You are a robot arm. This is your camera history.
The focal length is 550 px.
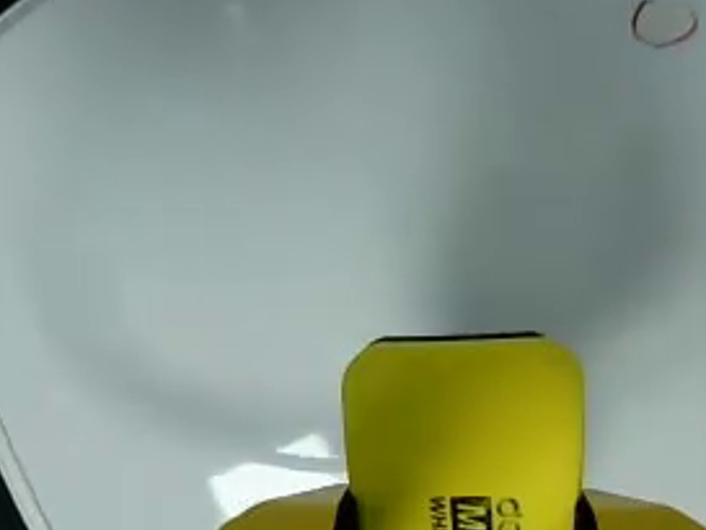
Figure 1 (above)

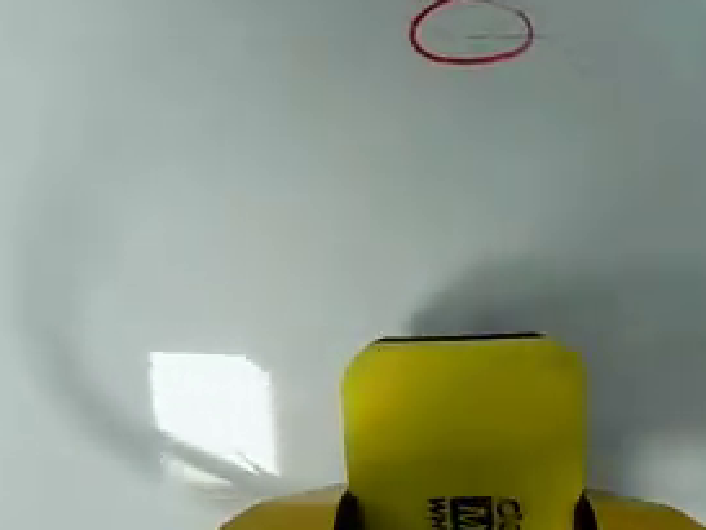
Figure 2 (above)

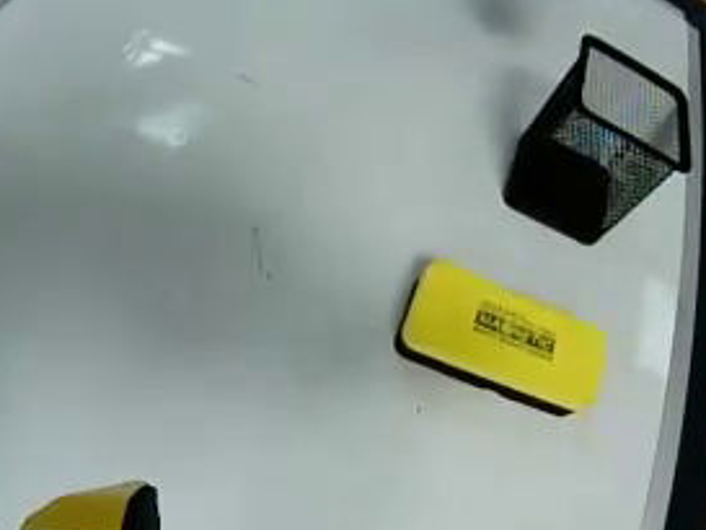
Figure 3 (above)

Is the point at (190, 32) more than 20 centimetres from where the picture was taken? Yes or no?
yes
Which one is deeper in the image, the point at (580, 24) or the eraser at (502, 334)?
the point at (580, 24)
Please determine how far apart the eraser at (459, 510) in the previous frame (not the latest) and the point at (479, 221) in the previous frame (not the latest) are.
approximately 8.0 centimetres
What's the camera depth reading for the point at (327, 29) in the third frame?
approximately 37.8 centimetres
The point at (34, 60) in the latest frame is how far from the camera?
approximately 31.9 centimetres
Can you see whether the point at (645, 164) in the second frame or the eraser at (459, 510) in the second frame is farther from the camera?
the point at (645, 164) in the second frame
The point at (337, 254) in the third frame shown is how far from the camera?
approximately 29.9 centimetres
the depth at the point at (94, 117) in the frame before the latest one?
approximately 17.1 centimetres
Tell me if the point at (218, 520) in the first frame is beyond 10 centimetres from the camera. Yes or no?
yes
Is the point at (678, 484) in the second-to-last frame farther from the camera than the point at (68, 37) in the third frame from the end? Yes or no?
no
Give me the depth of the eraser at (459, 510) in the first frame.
approximately 9.1 centimetres
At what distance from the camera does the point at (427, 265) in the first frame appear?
approximately 20.3 centimetres
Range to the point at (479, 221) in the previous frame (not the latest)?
approximately 14.5 centimetres
